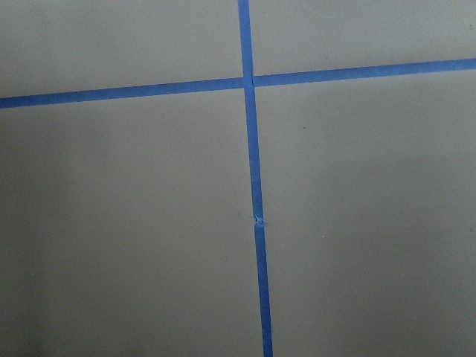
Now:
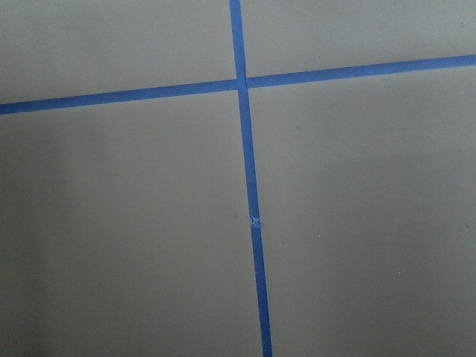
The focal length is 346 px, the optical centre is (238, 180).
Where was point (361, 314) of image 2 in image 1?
[363, 316]
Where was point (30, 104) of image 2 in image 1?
[33, 98]
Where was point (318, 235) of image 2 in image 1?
[322, 236]
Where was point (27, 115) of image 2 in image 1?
[29, 109]
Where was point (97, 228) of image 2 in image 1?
[99, 225]
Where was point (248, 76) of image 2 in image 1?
[254, 74]
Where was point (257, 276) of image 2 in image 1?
[260, 276]
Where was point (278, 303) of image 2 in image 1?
[280, 303]
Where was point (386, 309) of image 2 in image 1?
[388, 312]
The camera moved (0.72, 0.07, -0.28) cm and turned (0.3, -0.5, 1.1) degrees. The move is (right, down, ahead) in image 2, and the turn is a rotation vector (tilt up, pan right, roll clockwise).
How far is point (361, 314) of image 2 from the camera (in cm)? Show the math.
Match in image 1: (363, 316)
Lens distortion: small
Without the rotation = (363, 316) rotated by (-0.3, 0.5, -1.1) degrees = (369, 316)
Disparity in x = 369 - 361 = 8 px, too small to triangulate
Estimated depth ≈ 35.2 cm
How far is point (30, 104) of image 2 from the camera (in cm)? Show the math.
Match in image 1: (33, 98)
Lens distortion: small
Without the rotation = (33, 98) rotated by (-0.3, 0.5, -1.1) degrees = (36, 104)
Disparity in x = 36 - 30 = 6 px, too small to triangulate
Estimated depth ≈ 33.6 cm
